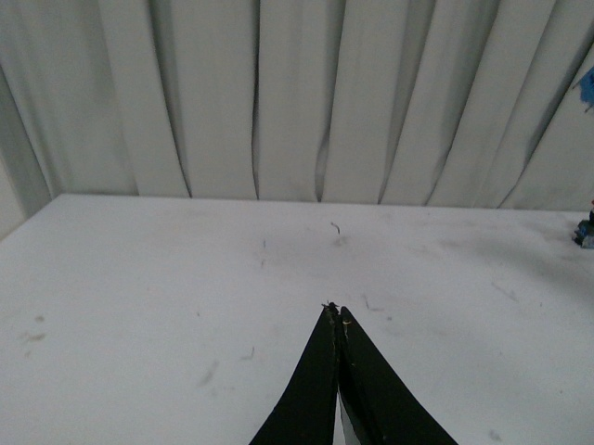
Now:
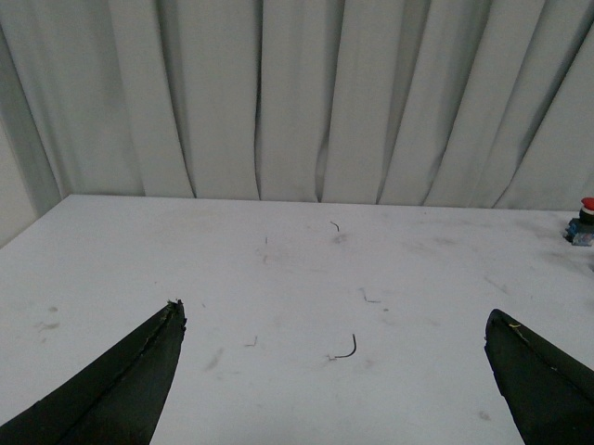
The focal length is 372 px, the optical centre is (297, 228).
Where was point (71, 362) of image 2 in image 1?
[57, 376]
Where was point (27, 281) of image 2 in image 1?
[13, 287]
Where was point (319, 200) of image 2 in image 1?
[319, 200]
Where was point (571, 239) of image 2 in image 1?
[580, 242]
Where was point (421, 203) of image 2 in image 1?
[425, 203]
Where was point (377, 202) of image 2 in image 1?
[379, 202]
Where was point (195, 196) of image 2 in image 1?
[190, 195]
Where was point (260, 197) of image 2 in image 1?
[258, 197]
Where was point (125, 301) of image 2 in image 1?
[116, 309]
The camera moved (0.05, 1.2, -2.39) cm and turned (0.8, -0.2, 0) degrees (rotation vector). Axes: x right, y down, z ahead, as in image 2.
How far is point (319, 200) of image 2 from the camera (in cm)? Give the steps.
Match in image 1: (319, 200)
Lens distortion: small
With the camera's turn undone = (319, 200) rotated by (-0.8, 0.2, 0) degrees = (320, 205)
Shift in y = 205 - 200 = 5 px, too small to triangulate
Depth by eye ≈ 71.0 cm
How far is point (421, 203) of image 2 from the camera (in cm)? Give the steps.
Match in image 1: (425, 203)
Lens distortion: small
With the camera's turn undone = (425, 203) rotated by (-0.8, 0.2, 0) degrees = (426, 208)
Shift in x = 426 - 421 = 5 px, too small to triangulate
Depth by eye ≈ 71.1 cm
